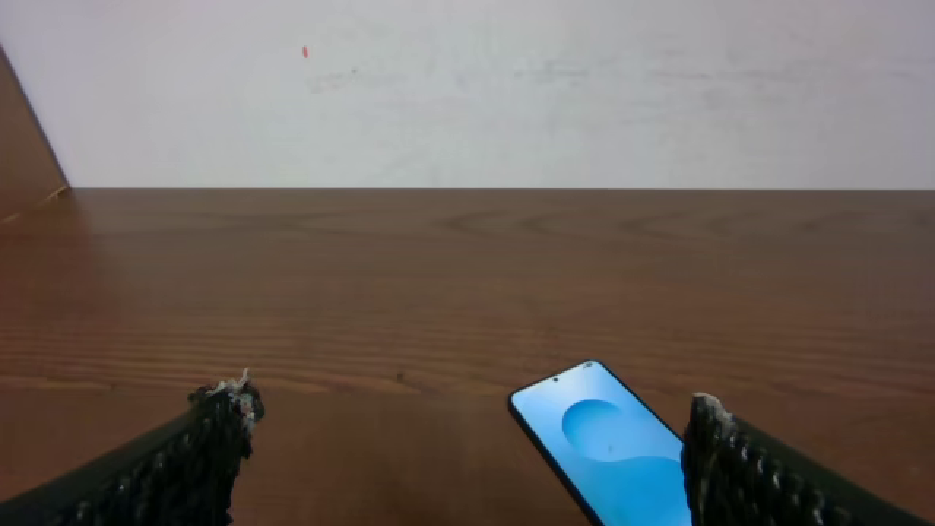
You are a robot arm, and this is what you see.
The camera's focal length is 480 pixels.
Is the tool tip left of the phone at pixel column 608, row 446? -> yes
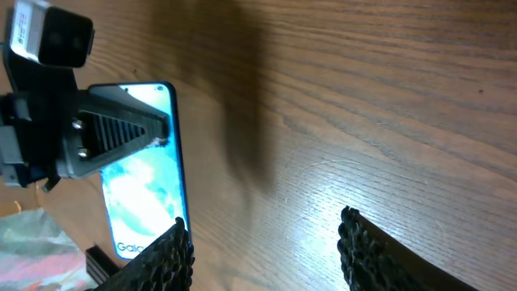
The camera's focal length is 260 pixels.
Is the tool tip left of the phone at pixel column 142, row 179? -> no
